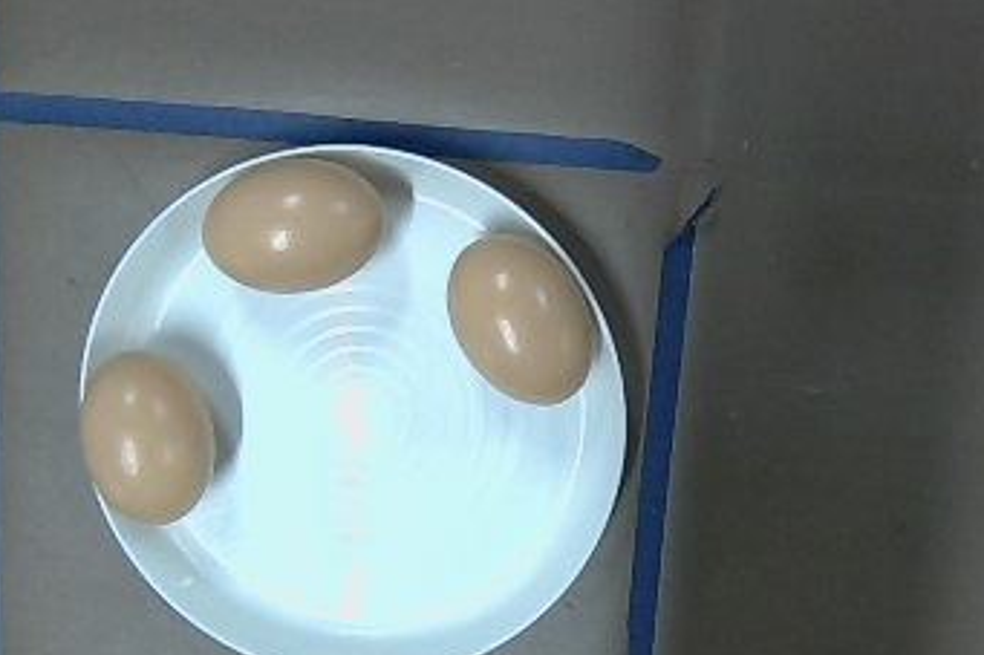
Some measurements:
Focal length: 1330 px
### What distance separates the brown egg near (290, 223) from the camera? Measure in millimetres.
414

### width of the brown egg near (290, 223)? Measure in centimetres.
5.5

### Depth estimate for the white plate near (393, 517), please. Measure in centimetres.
46.4

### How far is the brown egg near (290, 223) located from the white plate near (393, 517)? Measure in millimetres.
111

